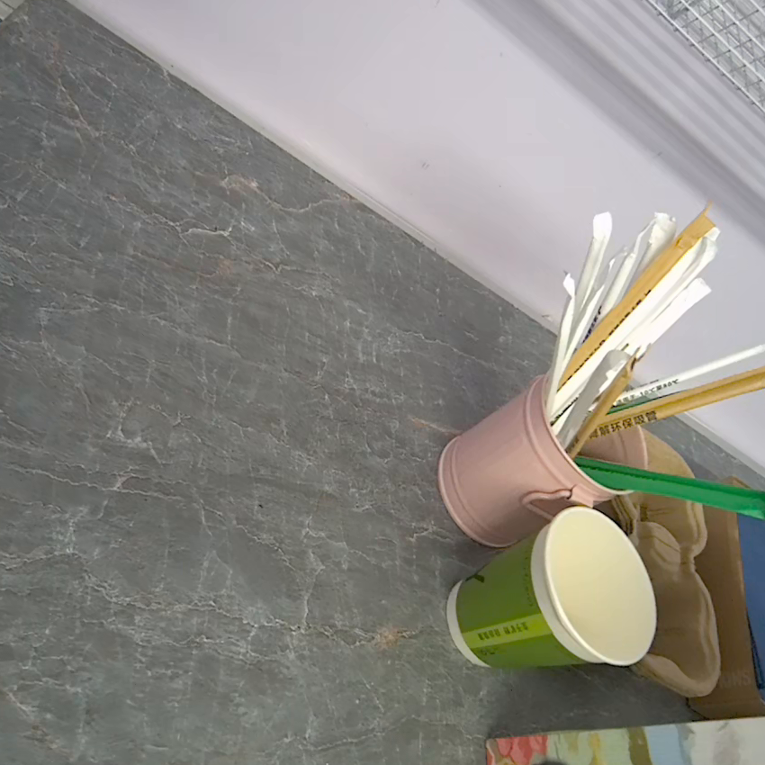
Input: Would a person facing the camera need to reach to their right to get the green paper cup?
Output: no
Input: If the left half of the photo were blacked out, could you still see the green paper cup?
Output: yes
